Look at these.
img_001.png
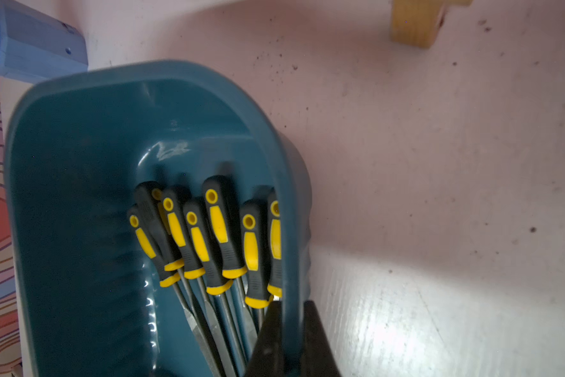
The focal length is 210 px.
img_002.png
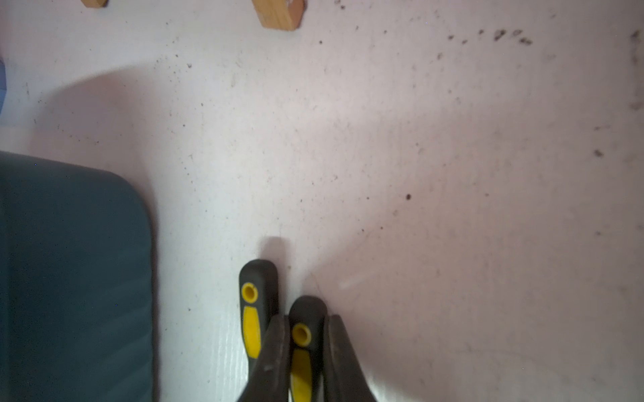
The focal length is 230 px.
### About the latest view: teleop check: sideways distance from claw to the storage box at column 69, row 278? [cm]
Left by 10.5 cm.

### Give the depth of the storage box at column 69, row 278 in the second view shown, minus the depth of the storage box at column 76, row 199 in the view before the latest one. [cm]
-5.3 cm.

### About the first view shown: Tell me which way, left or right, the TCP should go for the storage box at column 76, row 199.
Left.

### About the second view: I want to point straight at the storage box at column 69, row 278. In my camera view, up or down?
Up.

